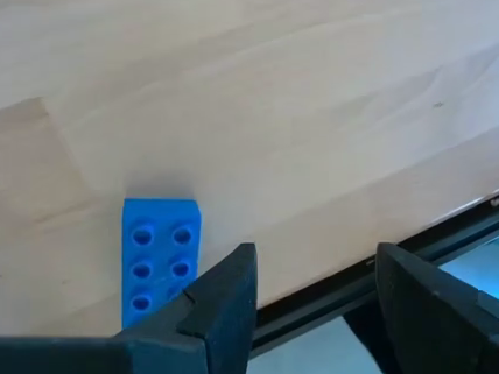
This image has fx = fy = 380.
To grasp the blue block seen at (160, 220), the jaws have to slide left.
Along the gripper's pointing direction, the blue block seen at (160, 220) lies ahead of the fingertips by 5.0 centimetres.
